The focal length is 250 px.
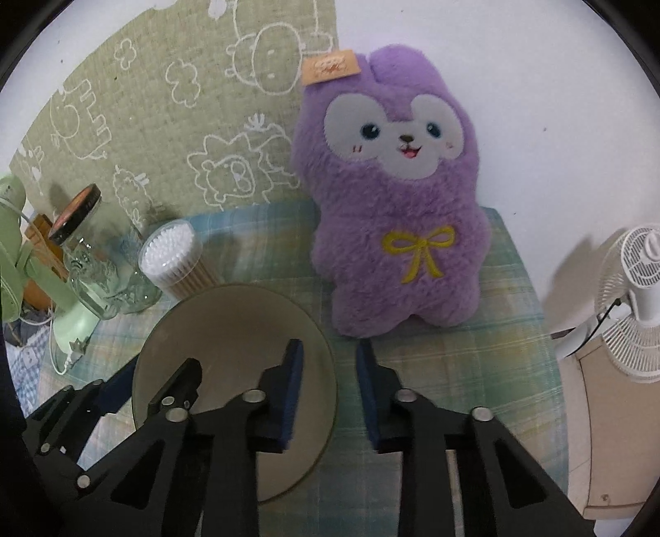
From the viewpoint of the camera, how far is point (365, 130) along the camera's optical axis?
12.7 cm

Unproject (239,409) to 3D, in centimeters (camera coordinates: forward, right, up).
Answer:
(7.1, -2.8, -4.0)

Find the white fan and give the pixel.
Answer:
(635, 298)

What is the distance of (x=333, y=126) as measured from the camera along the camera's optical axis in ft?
0.433

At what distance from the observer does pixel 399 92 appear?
0.408ft

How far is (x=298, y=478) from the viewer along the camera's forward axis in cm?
8.5

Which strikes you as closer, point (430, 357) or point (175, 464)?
point (175, 464)

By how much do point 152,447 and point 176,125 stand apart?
0.272m

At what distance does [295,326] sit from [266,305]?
0.023 metres

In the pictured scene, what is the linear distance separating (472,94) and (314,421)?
282 mm

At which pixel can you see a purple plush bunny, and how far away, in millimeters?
(396,198), 130 millimeters

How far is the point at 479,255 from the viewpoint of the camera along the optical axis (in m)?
0.151

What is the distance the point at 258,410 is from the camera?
72 mm

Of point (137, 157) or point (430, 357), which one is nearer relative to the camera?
point (430, 357)

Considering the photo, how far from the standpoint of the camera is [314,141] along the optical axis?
0.462 ft

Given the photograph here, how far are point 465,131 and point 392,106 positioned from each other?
5.3cm

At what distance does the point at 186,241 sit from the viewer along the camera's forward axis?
0.176 metres

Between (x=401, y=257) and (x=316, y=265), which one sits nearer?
(x=401, y=257)

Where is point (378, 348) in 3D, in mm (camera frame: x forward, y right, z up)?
(184, 38, -49)
